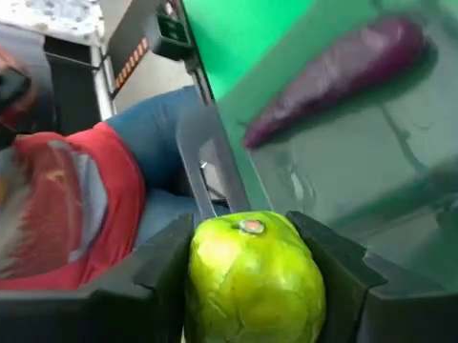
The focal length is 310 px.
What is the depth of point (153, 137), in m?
0.79
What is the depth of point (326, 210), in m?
0.27
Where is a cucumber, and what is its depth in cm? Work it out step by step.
Pixel: (255, 276)
Edge pixels: (188, 276), (322, 276)
Apparent size = 322 - 188 = 134 px
True size ~ 3.4 cm
Depth = focal length * true size / apparent size = 310 * 3.4 / 134 = 7.9 cm
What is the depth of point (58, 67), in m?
2.97
